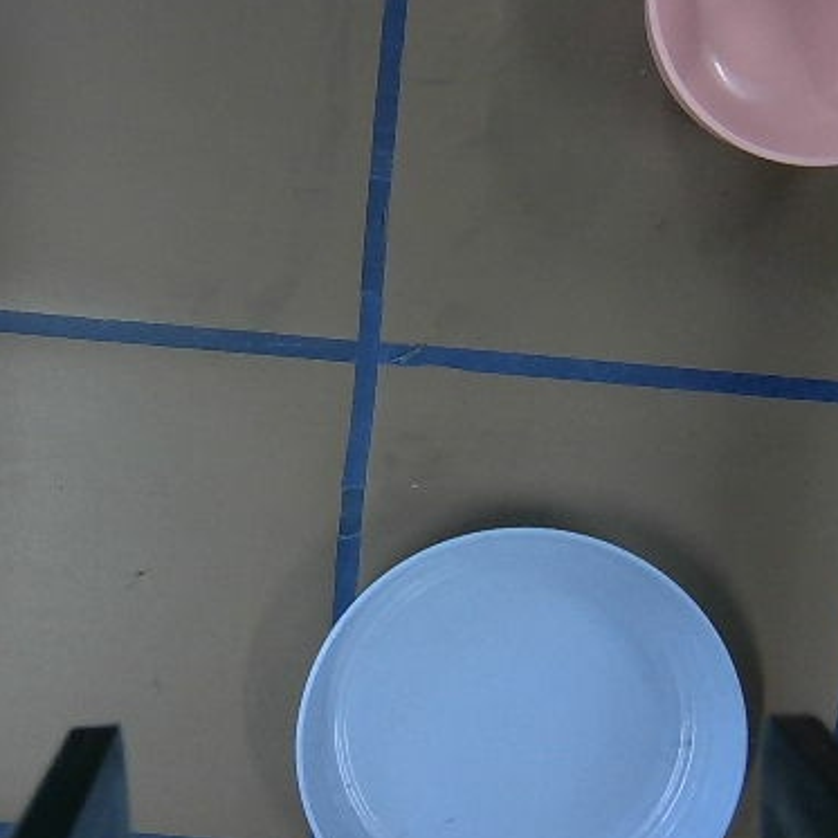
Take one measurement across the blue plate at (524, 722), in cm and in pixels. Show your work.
True size ≈ 19.9 cm
Opposite edges: (297, 717), (747, 717)
Apparent size = 747 - 297 = 450 px
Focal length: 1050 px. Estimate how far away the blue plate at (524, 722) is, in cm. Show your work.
Depth = focal length × true size / apparent size = 1050 × 19.9 / 450 = 46.4 cm
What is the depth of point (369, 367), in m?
0.470
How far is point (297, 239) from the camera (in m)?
0.464
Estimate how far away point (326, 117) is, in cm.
45.9
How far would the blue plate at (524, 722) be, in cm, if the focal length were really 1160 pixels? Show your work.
Depth = focal length × true size / apparent size = 1160 × 19.9 / 450 = 51.3 cm
